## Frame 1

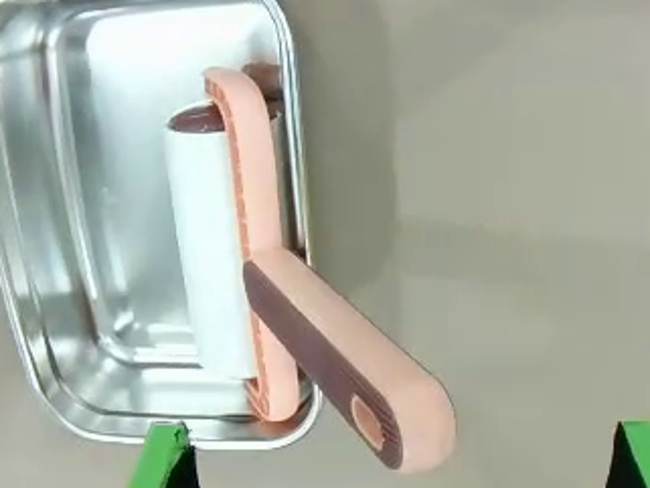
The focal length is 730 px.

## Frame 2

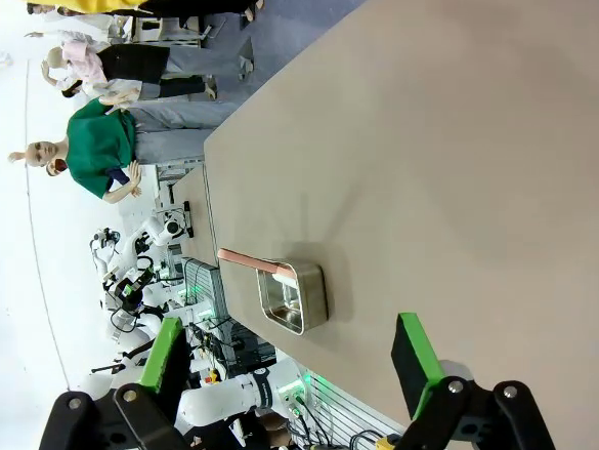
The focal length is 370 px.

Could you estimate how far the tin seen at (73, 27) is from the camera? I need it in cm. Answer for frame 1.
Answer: About 28.6 cm.
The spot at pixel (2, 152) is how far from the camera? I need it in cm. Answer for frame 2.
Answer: About 341.9 cm.
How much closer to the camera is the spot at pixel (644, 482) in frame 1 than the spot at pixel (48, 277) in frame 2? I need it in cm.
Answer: 348.9 cm.
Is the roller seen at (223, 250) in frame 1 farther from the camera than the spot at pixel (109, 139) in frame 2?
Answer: No.
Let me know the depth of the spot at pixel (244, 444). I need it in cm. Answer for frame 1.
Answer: About 28.4 cm.
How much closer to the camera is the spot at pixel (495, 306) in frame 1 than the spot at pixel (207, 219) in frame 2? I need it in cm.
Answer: 192.6 cm.
